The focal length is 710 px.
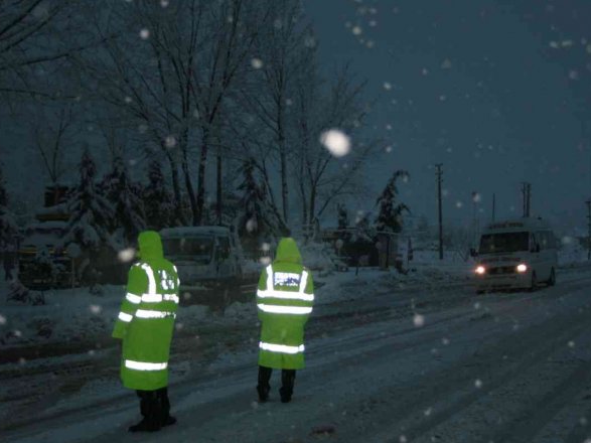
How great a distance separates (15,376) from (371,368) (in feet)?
16.8

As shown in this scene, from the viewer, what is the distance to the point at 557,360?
10.4m

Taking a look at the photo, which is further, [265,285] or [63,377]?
[63,377]

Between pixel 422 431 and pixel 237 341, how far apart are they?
23.6ft

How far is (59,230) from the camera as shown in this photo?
31.6 metres

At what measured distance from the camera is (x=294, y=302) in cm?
785

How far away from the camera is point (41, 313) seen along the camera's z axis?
1824 cm

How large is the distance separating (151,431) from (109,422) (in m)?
0.66

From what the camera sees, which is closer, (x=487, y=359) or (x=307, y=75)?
(x=487, y=359)

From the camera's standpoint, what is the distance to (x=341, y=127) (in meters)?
39.7

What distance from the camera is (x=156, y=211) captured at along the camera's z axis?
1807 inches

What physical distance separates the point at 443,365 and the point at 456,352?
1270mm

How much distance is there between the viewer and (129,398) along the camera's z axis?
8.55 meters

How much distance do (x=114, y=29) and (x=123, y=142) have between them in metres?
11.5

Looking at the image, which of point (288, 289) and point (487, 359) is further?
point (487, 359)

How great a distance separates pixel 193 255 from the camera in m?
22.1

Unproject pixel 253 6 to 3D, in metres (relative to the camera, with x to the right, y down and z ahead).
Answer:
(-1.80, -9.22, 30.61)

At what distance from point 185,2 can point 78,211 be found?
951cm

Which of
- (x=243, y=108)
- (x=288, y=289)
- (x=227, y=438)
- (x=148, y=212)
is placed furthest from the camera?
(x=148, y=212)

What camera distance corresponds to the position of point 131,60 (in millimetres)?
27725

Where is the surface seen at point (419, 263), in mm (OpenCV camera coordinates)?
(10695, 3612, 60670)

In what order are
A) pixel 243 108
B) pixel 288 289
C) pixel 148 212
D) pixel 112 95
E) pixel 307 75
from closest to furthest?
pixel 288 289, pixel 112 95, pixel 243 108, pixel 307 75, pixel 148 212

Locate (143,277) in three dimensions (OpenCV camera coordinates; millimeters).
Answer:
(-1419, 524, 6764)
